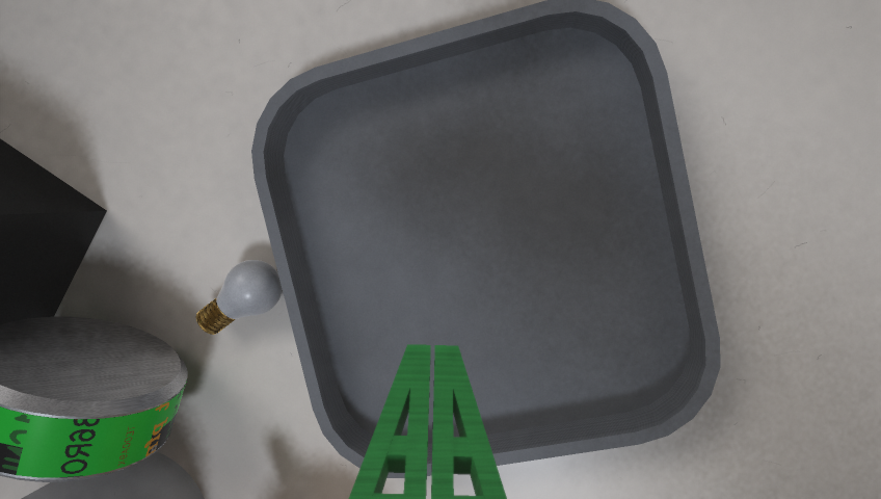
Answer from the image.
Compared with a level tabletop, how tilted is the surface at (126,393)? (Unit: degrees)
90°
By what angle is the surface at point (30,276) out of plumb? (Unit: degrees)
0°
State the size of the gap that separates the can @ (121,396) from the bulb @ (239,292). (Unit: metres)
0.020 metres
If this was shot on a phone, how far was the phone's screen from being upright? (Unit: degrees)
80°
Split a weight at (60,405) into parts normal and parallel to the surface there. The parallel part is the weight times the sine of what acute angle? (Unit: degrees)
55°
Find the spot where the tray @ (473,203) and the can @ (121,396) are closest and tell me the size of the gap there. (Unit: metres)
0.055 metres
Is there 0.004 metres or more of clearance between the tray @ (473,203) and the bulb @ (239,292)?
yes
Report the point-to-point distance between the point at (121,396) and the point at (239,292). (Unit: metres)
0.060 metres
